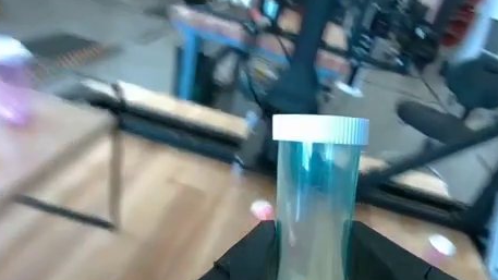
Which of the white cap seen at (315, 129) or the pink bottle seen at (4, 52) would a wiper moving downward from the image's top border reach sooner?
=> the pink bottle
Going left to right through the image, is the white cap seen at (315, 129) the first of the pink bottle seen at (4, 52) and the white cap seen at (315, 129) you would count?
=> no
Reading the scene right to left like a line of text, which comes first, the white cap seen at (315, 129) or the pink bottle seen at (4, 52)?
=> the white cap
